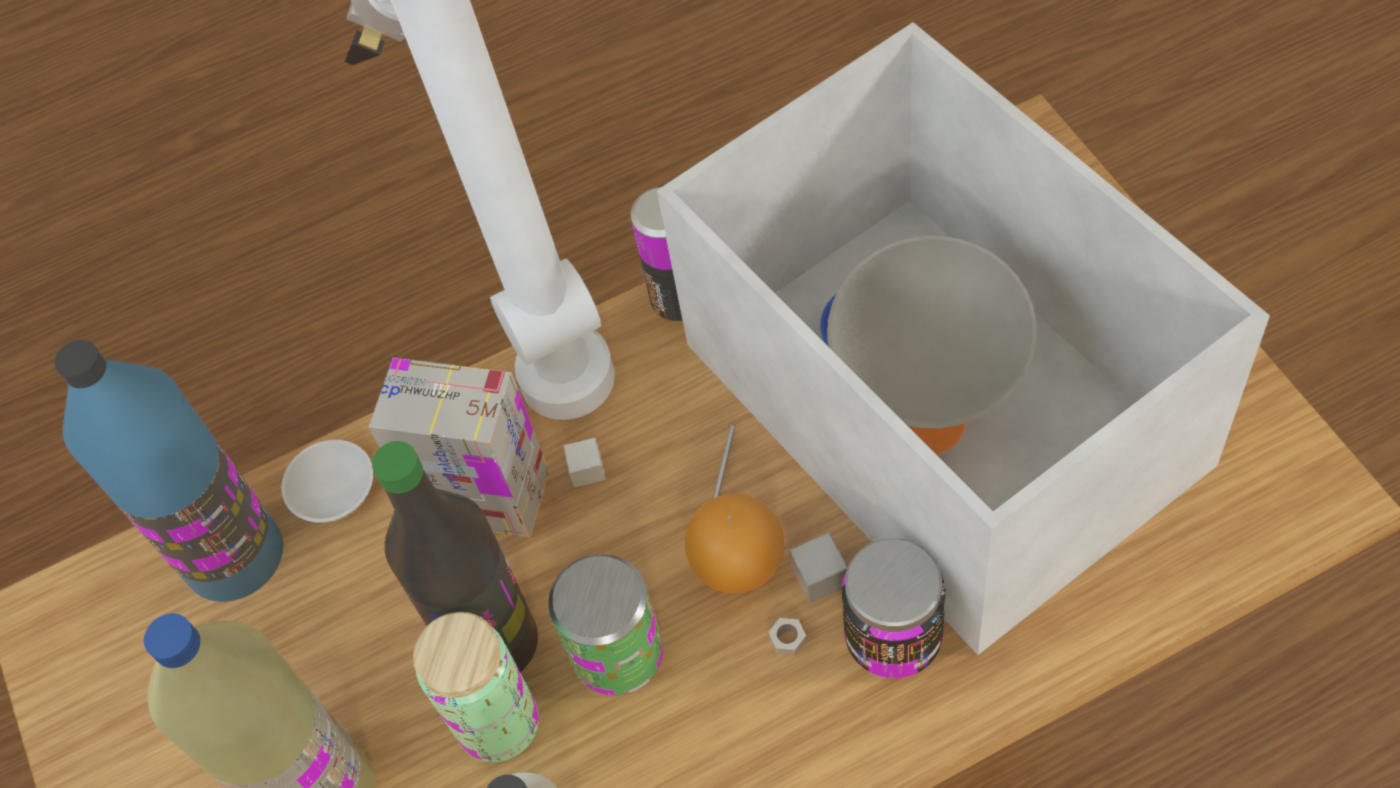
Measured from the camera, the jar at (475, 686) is 1.14 metres away.
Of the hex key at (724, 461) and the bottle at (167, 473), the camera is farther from the hex key.
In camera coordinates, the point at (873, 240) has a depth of 1.48 metres.
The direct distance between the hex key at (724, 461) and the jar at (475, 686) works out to 0.33 metres.
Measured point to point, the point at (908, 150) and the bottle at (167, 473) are 0.68 metres apart.
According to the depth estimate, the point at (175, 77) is 2.73 metres from the camera.
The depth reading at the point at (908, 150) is 1.44 metres.
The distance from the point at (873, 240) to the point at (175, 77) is 1.68 metres.
